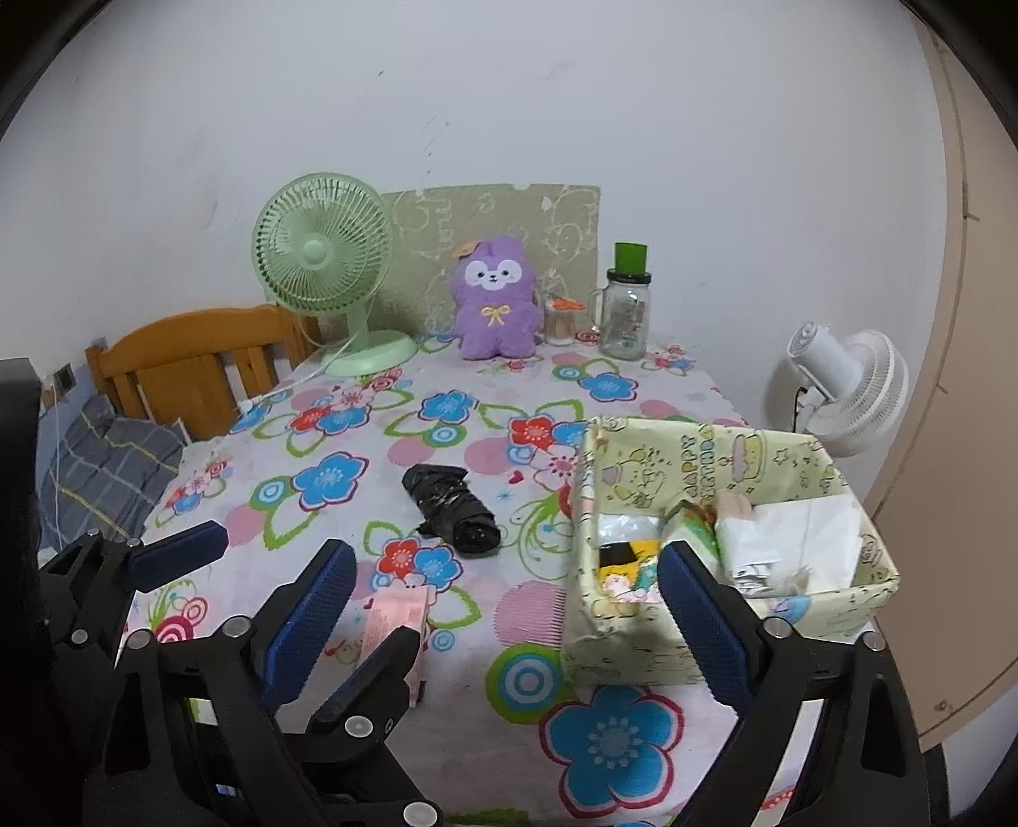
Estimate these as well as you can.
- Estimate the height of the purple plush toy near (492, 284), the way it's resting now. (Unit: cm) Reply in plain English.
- The purple plush toy near (492, 284) rises 16.3 centimetres from the work surface.
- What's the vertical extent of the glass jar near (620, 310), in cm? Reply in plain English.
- The glass jar near (620, 310) rises 13.2 centimetres from the work surface.
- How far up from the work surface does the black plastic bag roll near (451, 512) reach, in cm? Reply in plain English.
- In this pose, the height of the black plastic bag roll near (451, 512) is 3.8 centimetres.
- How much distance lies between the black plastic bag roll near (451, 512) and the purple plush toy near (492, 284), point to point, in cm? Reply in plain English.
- The black plastic bag roll near (451, 512) and the purple plush toy near (492, 284) are 41.8 centimetres apart.
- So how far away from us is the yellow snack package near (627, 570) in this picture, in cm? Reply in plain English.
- The yellow snack package near (627, 570) lies at roughly 22.9 centimetres from the camera.
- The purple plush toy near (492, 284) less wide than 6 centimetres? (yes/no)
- No
